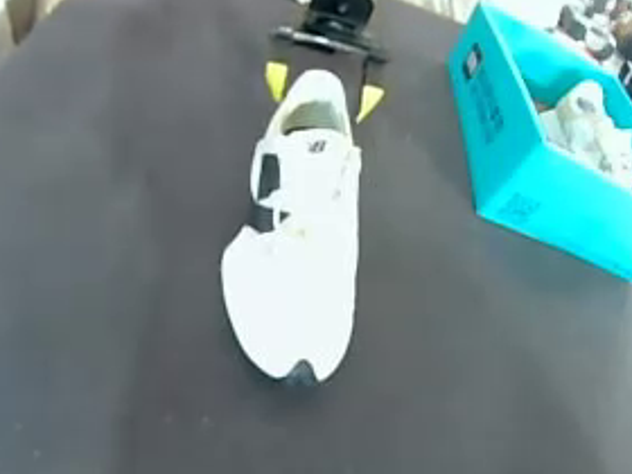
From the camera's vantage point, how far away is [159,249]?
0.421 m

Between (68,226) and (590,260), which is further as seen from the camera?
(590,260)

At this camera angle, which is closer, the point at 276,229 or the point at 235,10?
the point at 276,229

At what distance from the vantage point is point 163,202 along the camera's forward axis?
17.85 inches

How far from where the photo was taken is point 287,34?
519mm

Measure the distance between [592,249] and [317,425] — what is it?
456 millimetres

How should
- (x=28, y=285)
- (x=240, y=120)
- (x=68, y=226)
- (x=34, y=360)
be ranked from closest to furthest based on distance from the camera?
(x=34, y=360), (x=28, y=285), (x=68, y=226), (x=240, y=120)

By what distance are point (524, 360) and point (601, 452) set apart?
14.9 cm

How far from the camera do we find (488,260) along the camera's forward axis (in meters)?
0.528

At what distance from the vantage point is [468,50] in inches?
26.96

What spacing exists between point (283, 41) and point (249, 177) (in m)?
0.170

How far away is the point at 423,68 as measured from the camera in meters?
0.744

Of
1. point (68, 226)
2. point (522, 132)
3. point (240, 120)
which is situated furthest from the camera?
point (240, 120)

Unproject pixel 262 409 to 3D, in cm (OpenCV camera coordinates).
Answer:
(-4.1, 13.8, 36.1)

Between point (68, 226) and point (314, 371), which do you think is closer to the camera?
point (314, 371)

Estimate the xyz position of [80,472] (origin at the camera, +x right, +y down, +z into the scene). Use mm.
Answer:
(-176, 170, 291)

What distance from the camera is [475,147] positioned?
614 mm

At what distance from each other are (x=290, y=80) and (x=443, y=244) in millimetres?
243

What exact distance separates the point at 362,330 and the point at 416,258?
113 millimetres

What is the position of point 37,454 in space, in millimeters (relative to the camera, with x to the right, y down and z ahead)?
(-212, 157, 288)

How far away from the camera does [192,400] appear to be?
34.9 centimetres

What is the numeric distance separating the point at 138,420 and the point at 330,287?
0.595 ft

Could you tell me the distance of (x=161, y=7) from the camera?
68.1 cm
